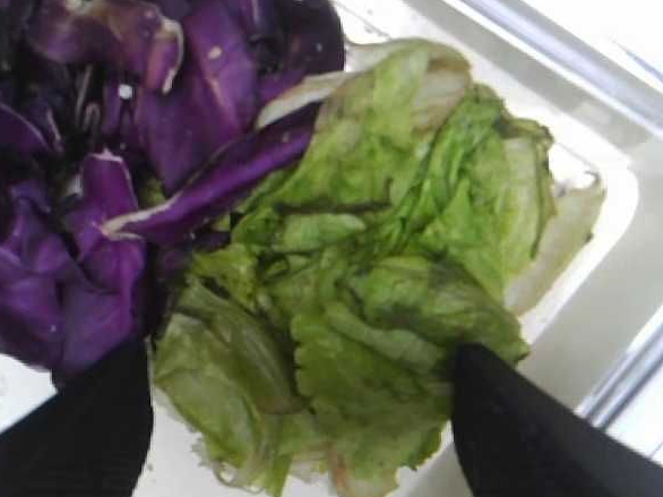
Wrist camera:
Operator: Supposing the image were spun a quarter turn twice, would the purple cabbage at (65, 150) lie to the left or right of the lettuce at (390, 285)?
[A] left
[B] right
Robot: B
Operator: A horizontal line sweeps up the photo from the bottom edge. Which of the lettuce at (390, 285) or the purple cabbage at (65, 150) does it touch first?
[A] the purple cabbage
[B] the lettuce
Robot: B
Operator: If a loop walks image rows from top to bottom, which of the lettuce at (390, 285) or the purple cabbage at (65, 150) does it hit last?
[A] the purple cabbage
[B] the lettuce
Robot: B
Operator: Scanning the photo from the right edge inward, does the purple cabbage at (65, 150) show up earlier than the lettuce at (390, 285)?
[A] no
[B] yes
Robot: A
